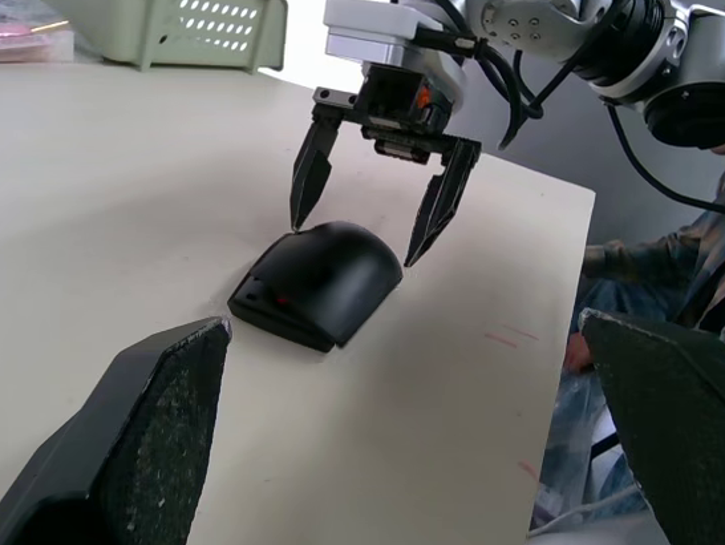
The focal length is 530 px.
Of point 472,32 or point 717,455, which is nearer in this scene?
point 717,455

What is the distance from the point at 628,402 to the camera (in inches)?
3.40

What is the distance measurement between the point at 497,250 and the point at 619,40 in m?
0.168

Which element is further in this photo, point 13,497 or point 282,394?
point 282,394

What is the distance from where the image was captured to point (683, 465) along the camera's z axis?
7.2cm

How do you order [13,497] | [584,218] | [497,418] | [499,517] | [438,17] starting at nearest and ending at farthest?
[13,497]
[499,517]
[497,418]
[438,17]
[584,218]

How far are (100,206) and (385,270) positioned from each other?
0.563 ft

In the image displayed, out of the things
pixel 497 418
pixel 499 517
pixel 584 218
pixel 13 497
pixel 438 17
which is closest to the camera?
pixel 13 497

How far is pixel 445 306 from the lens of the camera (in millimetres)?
312

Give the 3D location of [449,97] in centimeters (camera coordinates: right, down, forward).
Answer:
(5.3, -10.5, 31.9)

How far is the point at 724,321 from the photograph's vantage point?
35.41 inches

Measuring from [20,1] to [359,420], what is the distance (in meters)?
0.661

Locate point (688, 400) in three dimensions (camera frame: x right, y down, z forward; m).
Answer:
(0.045, 0.018, 0.072)

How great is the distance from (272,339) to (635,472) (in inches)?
6.98

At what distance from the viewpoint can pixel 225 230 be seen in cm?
31.8

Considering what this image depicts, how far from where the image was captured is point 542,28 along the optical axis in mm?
316

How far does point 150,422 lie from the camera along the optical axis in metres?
0.065

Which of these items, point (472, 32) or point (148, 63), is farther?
point (148, 63)

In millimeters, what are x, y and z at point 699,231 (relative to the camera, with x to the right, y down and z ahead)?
(703, -84, 1088)

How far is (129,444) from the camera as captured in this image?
2.35 inches

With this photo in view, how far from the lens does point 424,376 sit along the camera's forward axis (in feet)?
0.808

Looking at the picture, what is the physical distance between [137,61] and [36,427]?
599 mm

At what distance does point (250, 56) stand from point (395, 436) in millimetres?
735
